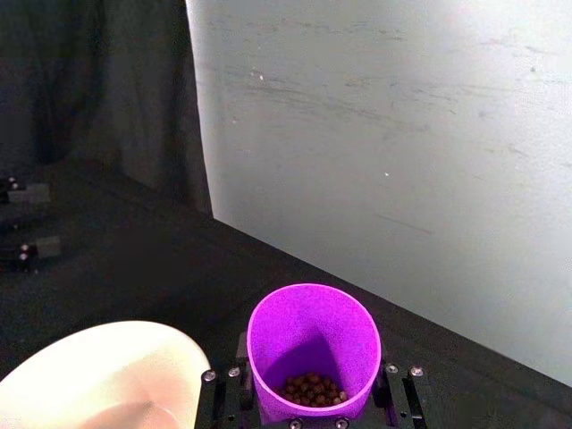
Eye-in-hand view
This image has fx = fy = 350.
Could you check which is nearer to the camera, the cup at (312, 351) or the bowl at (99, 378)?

Looks like the cup.

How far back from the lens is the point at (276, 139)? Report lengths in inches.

Roughly 32.1 in.

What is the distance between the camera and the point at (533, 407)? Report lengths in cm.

Roughly 30.6 cm.

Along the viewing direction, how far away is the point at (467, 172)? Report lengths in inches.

Around 23.2 in.

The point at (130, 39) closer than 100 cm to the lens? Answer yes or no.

yes

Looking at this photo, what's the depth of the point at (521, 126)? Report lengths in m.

Depth: 0.522 m.

